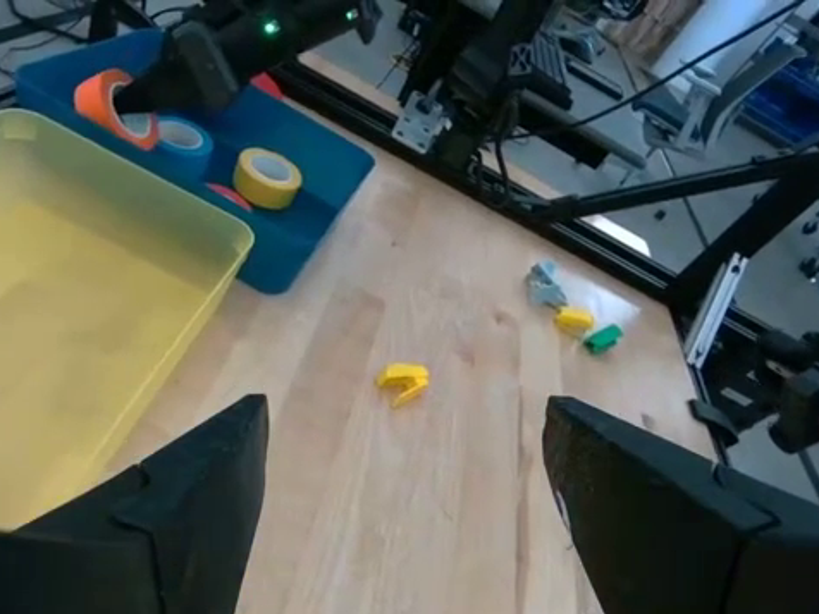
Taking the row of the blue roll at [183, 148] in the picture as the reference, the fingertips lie below it.
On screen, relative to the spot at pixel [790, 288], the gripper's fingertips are lower.
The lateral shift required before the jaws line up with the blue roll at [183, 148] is 157 millimetres left.
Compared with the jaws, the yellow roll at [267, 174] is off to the left.
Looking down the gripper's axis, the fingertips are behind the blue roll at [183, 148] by 408 millimetres.
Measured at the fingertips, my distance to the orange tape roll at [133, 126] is 409 millimetres.
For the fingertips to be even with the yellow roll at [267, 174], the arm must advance 431 millimetres.
